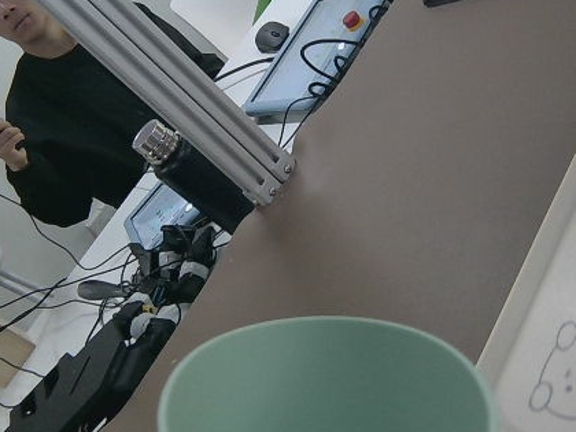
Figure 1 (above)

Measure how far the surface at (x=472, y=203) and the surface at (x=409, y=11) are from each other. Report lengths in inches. 14.7
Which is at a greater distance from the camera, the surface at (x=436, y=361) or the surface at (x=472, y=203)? surface at (x=472, y=203)
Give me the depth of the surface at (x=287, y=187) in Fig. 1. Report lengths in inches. 29.3
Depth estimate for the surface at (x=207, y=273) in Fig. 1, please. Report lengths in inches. 37.3
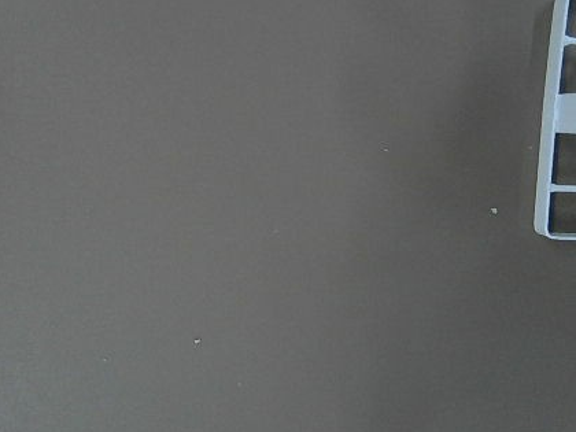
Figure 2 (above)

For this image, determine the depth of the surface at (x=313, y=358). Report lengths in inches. 14.1
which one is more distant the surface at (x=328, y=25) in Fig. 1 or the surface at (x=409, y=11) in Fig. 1 surface at (x=328, y=25) in Fig. 1
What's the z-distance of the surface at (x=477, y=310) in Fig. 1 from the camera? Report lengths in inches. 18.3
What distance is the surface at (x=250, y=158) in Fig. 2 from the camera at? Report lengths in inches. 13.3
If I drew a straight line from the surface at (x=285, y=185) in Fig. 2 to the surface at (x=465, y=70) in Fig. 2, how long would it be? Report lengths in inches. 4.5
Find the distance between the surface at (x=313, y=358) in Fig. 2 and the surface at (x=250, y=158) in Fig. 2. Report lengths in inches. 4.6
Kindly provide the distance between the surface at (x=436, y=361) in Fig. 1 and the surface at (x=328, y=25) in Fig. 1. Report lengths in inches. 41.0
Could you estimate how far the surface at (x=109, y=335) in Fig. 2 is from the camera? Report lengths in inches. 13.7
